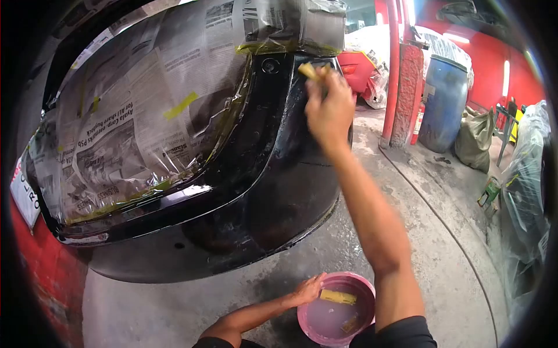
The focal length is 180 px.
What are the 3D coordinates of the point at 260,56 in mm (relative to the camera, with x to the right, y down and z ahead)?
(-44, -240, 289)

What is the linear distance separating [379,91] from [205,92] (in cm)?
273.1

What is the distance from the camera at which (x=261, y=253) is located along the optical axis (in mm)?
437

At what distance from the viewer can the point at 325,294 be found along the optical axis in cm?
56.0

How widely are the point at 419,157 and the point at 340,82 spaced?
1621mm

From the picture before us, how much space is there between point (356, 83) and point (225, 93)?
2186 millimetres

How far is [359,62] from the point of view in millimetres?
1770

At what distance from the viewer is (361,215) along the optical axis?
24.6 centimetres

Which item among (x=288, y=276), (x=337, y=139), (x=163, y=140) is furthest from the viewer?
(x=288, y=276)

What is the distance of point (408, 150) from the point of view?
142.7 cm

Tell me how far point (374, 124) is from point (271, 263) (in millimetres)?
1901

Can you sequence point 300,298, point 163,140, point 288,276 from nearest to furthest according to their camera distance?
1. point 163,140
2. point 300,298
3. point 288,276

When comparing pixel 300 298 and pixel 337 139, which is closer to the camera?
pixel 337 139

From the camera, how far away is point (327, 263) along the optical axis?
2.602 ft

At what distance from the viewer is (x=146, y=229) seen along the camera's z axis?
264 millimetres

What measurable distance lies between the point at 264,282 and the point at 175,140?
29.17 inches

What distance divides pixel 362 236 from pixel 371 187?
76 millimetres

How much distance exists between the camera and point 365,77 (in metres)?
1.913

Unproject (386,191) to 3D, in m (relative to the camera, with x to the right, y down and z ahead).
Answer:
(0.763, 0.095, 1.158)

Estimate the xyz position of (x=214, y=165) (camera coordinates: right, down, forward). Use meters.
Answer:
(-0.128, -0.024, 0.315)

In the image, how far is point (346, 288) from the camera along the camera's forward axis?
1.789 feet

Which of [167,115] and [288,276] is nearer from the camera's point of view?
[167,115]
